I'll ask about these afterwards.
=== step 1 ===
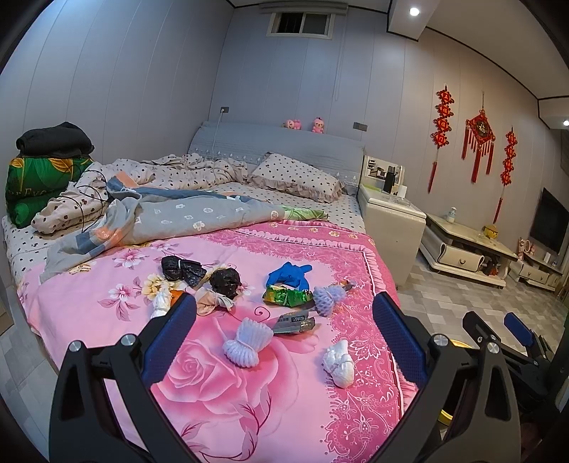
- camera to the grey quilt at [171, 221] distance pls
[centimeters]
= 73.9
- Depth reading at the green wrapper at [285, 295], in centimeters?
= 46.2
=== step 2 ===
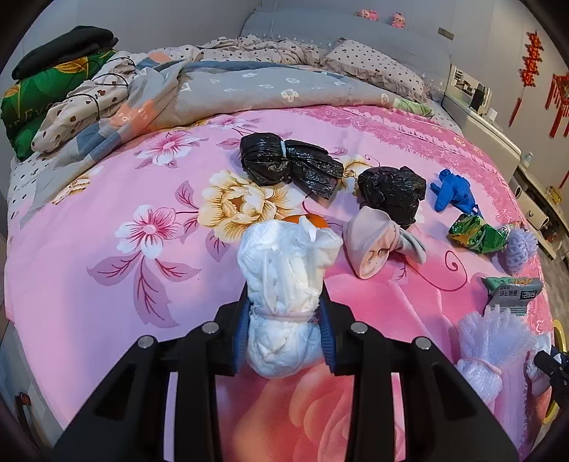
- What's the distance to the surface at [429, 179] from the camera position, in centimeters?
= 30.5
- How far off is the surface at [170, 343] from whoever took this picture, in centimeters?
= 6.7
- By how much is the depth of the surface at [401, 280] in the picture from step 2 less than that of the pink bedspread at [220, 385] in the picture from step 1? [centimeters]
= 7.0
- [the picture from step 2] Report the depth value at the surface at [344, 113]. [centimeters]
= 45.1
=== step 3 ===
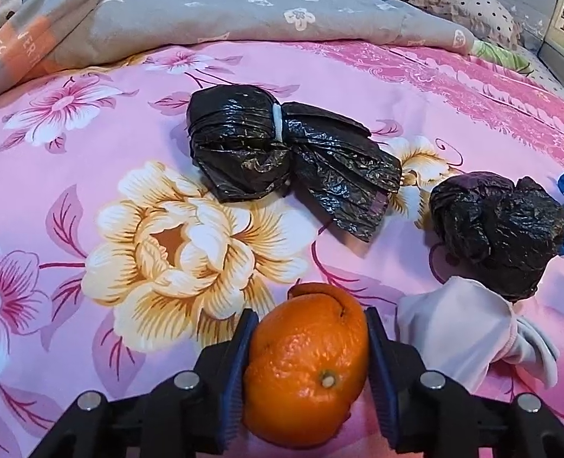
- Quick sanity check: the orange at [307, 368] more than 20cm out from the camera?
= No
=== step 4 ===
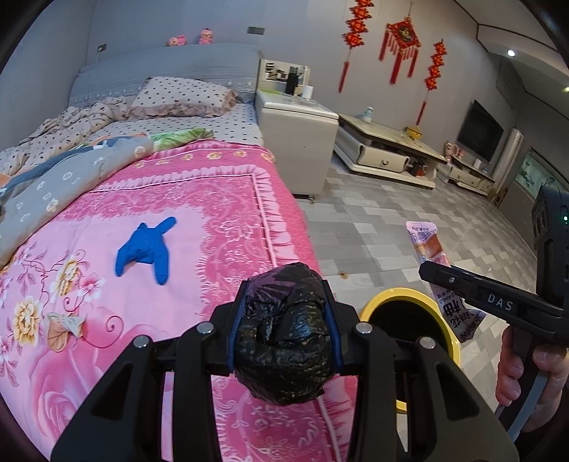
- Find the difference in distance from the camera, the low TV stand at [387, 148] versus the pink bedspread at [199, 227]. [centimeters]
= 151.9
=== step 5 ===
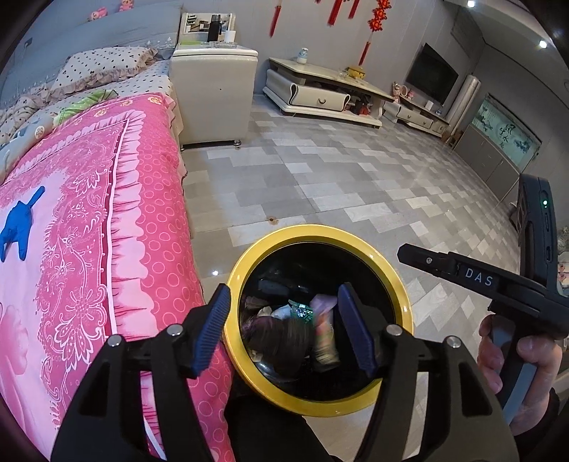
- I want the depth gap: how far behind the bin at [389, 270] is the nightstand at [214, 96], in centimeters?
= 61.6
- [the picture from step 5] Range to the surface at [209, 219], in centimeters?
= 87.0
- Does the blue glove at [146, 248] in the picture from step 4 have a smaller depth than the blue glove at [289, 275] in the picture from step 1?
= Yes
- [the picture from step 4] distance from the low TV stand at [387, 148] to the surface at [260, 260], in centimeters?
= 207.7
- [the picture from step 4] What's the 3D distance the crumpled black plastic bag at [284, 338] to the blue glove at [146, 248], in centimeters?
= 33.9
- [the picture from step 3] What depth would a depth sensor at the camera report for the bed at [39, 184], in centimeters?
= 14.5
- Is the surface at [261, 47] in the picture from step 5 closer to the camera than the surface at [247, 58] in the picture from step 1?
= Yes
